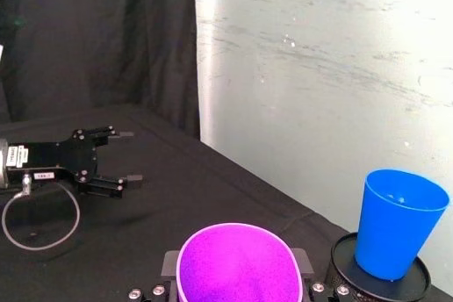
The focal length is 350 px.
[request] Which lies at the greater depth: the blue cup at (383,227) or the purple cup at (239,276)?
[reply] The farther one is the blue cup.
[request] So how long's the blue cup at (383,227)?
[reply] I make the blue cup at (383,227) about 9.6 centimetres.
